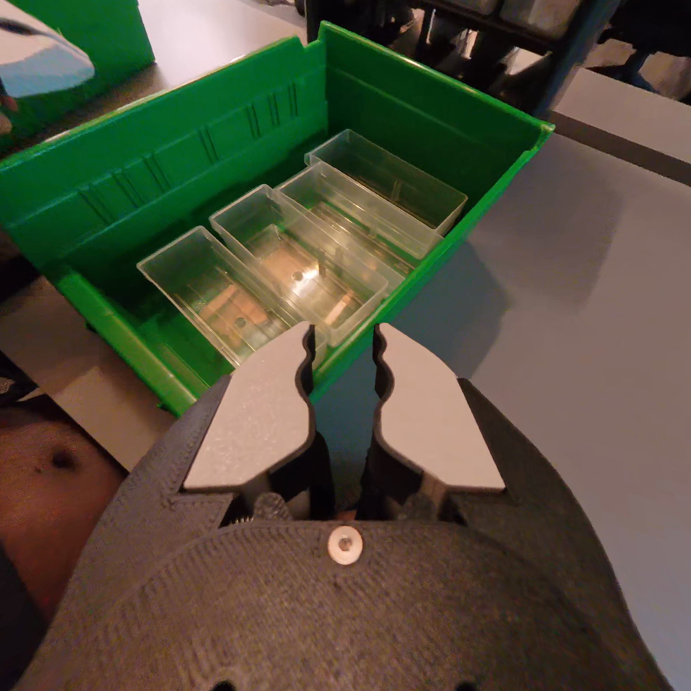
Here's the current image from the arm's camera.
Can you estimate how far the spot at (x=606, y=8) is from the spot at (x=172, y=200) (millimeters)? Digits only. 353
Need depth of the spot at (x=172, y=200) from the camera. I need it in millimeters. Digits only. 227
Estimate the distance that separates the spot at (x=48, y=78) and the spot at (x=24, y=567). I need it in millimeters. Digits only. 277
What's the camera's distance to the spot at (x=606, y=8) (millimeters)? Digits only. 212
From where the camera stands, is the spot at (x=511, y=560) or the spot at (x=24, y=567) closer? spot at (x=511, y=560)
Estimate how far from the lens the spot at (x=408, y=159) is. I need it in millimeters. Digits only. 270
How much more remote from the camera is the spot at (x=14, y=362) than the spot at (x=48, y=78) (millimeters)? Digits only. 47
